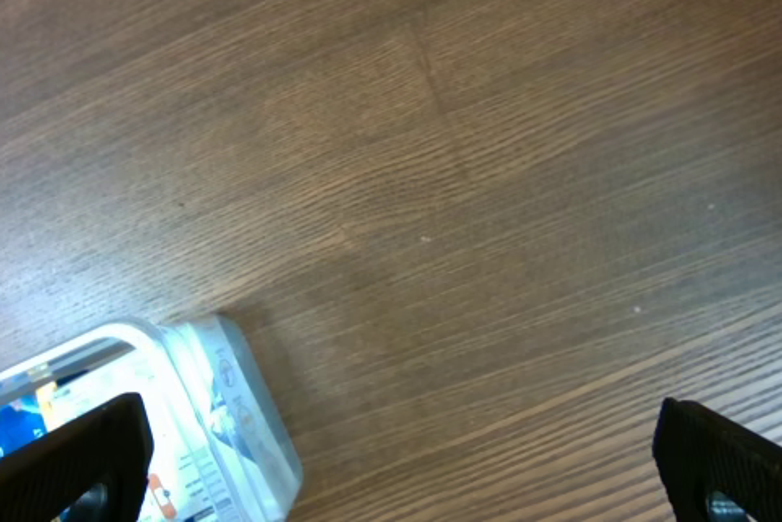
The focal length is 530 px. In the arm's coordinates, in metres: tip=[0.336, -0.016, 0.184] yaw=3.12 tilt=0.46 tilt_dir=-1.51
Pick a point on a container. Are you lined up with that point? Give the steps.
Container: pixel (223, 478)
Going straight down, the gripper lands at: (433, 301)
Error right in the image ≈ -0.098 m
Error up in the image ≈ -0.081 m
Image right, in the arm's axes = (cos(yaw), sin(yaw)) = (cos(3.12), sin(3.12)) = (-1.000, 0.022)
Image up, in the arm's axes = (-sin(yaw), cos(yaw)) = (-0.022, -1.000)
Move = error right × image right + error up × image up = -0.098 × (-1.000, 0.022) + (-0.081) × (-0.022, -1.000) = (0.100, 0.079) m
Goal = tip + move = (0.336, -0.016) + (0.100, 0.079) = (0.436, 0.063) m
Distance to move = √(0.100² + 0.079²) = 0.127 m
Lined up (within 0.02 m)? 0.127 ≥ 0.02, so no
